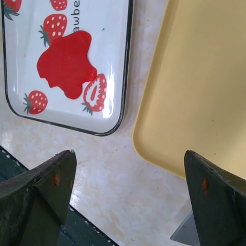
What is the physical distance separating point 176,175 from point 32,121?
29.5 cm

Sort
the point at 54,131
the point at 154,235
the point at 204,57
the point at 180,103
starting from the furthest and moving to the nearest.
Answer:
the point at 54,131, the point at 154,235, the point at 180,103, the point at 204,57

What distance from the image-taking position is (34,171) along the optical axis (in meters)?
0.105

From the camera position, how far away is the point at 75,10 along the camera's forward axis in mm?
346

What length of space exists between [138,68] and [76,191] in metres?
0.251

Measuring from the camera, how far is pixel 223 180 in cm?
9.0

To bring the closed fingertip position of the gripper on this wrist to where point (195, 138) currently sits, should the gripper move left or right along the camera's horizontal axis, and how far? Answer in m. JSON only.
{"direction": "right", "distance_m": 0.092}

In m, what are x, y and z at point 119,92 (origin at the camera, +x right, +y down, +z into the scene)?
(-0.005, -0.046, 0.330)

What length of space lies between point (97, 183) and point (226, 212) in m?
0.324

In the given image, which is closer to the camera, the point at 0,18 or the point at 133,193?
the point at 133,193

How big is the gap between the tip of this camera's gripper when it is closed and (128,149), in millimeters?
195

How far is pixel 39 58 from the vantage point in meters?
0.399

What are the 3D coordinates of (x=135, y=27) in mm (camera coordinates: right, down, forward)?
(17, -131, 305)

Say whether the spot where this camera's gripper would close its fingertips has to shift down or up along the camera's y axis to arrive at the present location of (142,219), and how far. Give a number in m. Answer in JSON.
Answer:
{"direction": "down", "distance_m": 0.133}

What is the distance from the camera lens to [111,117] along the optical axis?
346mm

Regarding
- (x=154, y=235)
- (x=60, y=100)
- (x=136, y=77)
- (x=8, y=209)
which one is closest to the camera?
(x=8, y=209)

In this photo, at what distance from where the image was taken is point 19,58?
0.425 meters

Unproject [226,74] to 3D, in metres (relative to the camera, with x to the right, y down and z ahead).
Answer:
(0.123, -0.057, 0.255)

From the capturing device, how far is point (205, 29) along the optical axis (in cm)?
25.9

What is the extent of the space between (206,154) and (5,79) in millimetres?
389

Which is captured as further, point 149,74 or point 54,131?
point 54,131

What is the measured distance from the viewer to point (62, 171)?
0.406ft

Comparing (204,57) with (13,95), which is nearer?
(204,57)

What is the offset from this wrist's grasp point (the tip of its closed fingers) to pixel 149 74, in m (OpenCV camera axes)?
(0.032, -0.087, 0.146)

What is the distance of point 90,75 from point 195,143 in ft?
0.622

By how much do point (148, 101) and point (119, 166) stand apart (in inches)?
4.67

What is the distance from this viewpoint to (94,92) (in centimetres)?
35.2
